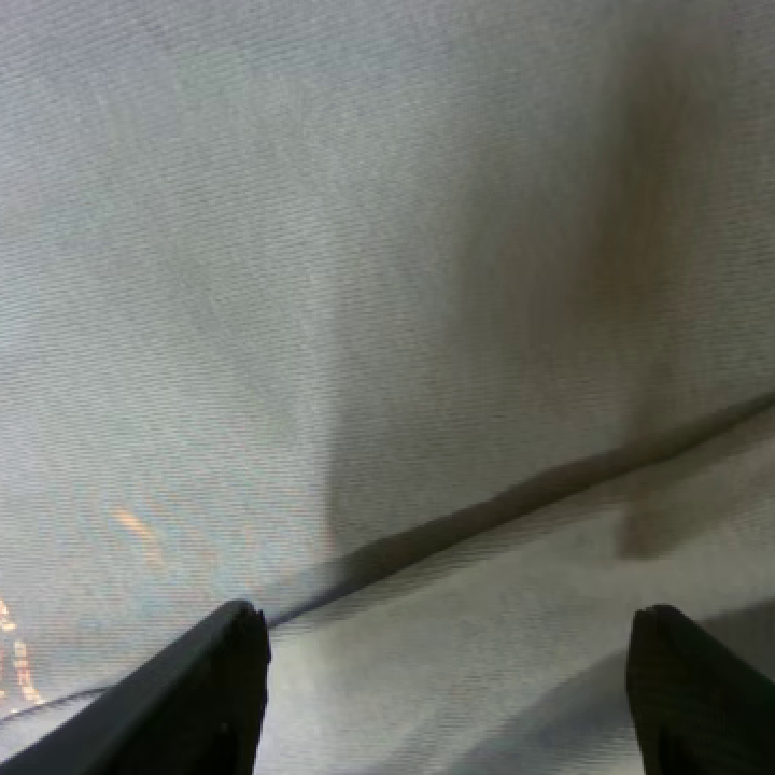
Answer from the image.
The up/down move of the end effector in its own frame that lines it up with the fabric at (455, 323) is 0.035 m up.
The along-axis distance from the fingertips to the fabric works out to 0.029 m.
